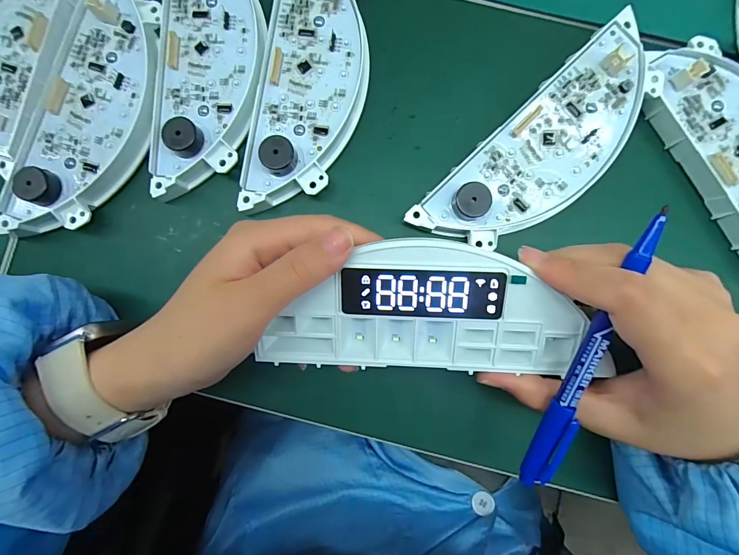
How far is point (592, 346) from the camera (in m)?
0.164
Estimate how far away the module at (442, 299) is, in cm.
18.5
